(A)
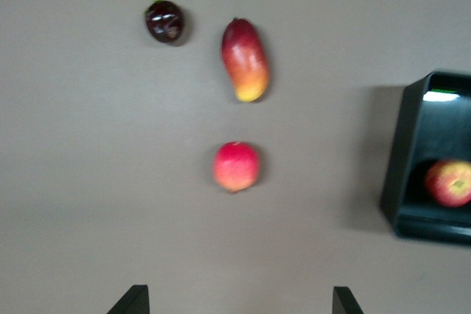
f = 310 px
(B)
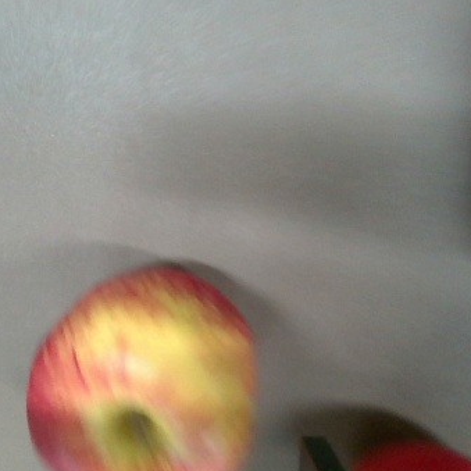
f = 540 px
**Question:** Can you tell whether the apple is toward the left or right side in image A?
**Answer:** right

